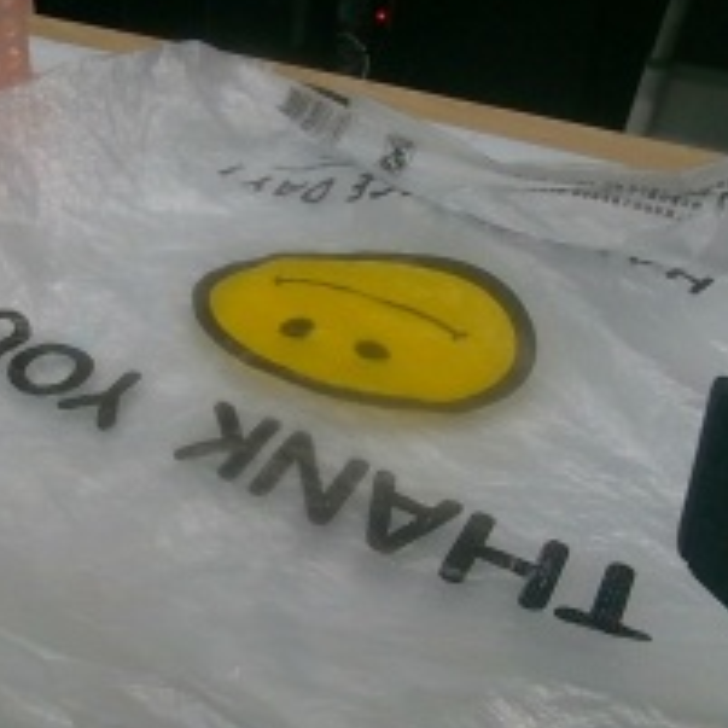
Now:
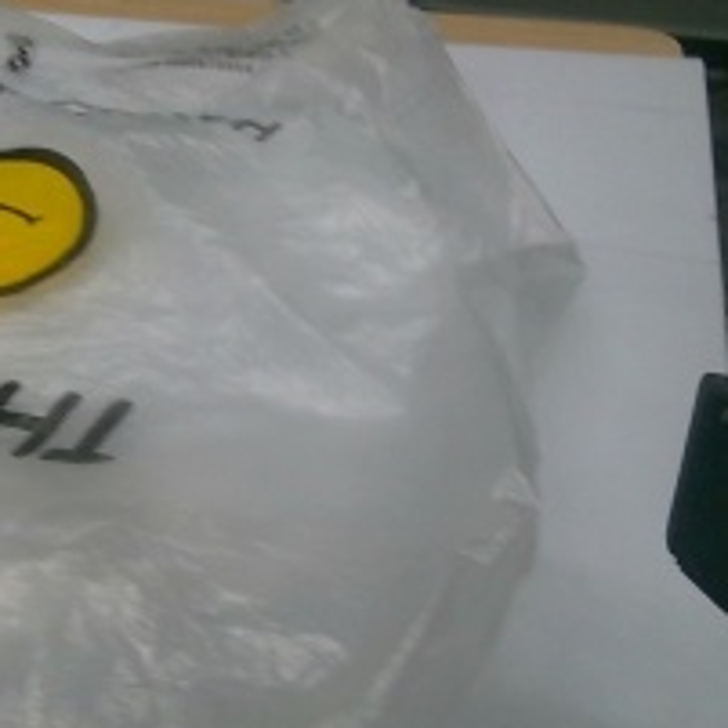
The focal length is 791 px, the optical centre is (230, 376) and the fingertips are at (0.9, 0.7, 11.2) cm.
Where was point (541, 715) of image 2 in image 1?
out of view
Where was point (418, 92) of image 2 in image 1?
out of view
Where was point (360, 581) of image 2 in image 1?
out of view
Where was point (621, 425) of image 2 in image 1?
out of view
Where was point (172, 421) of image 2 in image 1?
[690, 602]
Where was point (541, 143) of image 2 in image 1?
out of view
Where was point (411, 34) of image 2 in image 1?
out of view
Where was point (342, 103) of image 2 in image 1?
out of view
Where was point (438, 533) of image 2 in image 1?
out of view
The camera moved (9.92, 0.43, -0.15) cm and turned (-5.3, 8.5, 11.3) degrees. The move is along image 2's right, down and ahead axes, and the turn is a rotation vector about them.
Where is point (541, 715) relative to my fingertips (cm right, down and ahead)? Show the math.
In image 1: out of view, so can't triangulate
Depth ≈ 14.7 cm
Right of the camera = (x − centre x) × depth ÷ focal length = (541 − 230) × 14.7 ÷ 791 = 5.8 cm
Down from the camera = (y − centre y) × depth ÷ focal length = (715 − 376) × 14.7 ÷ 791 = 6.3 cm
Offset = (right, down, depth) − fingertips = (5.8, 6.3, 14.7) − (0.9, 0.7, 11.2) = (4.9, 5.6, 3.5) cm
Would closing now pinch that exact spot? no
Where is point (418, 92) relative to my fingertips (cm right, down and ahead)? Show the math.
In image 1: out of view, so can't triangulate
Depth ≈ 27.7 cm
Right of the camera = (x − centre x) × depth ÷ focal length = (418 − 230) × 27.7 ÷ 791 = 6.6 cm
Down from the camera = (y − centre y) × depth ÷ focal length = (92 − 376) × 27.7 ÷ 791 = -9.9 cm
Offset = (right, down, depth) − fingertips = (6.6, -9.9, 27.7) − (0.9, 0.7, 11.2) = (5.7, -10.6, 16.5) cm
Would closing now pinch that exact spot? no
